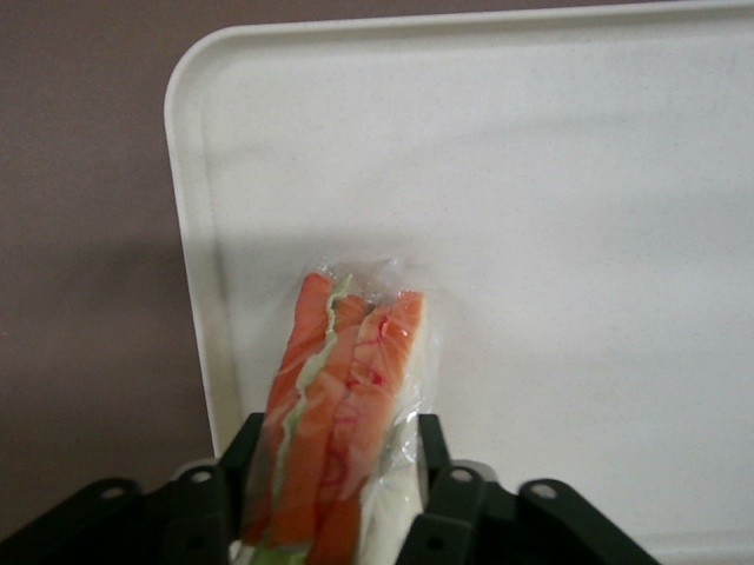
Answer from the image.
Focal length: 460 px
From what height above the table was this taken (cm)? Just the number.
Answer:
20.4
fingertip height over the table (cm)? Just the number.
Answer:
5.5
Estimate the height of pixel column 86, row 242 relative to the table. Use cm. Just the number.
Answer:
0.0
